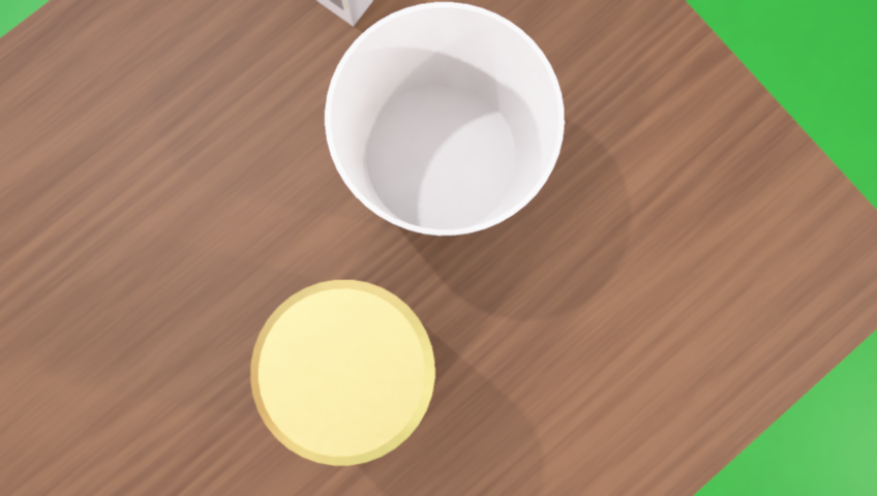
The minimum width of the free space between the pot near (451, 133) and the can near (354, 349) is 2.9 cm.
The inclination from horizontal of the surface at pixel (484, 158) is 0°.
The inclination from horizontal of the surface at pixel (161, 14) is 0°.
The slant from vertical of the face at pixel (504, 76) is 8°.
